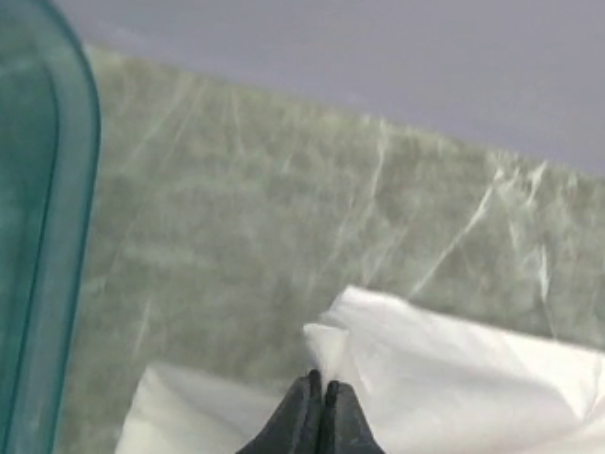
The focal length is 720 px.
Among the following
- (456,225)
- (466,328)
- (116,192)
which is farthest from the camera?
(456,225)

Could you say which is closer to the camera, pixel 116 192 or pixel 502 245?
pixel 116 192

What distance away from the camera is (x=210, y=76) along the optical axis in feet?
1.260

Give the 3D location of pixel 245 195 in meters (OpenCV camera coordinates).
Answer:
(-0.028, -0.015, 0.364)

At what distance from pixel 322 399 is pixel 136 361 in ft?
0.670

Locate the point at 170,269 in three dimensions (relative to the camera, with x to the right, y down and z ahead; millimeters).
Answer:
(-60, 20, 337)

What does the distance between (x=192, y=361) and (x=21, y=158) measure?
118 mm

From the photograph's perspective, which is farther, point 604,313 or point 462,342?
point 604,313

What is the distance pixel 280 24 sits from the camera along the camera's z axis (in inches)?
14.25

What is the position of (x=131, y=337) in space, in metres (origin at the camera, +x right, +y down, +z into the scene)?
(-0.075, 0.049, 0.320)

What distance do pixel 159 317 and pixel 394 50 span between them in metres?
0.176

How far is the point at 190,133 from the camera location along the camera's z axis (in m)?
0.368

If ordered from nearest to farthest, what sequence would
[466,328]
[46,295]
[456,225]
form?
[46,295], [466,328], [456,225]

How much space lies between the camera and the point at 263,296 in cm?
34.6

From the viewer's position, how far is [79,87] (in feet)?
0.874

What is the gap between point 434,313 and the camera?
0.371m

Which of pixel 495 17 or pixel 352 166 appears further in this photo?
pixel 352 166

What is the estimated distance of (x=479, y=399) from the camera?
0.351 meters

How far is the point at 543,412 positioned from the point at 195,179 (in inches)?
8.42

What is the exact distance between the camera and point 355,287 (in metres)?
0.363

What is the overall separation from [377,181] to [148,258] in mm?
130

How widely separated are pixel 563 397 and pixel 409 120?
0.175m

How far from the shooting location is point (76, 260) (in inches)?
12.77
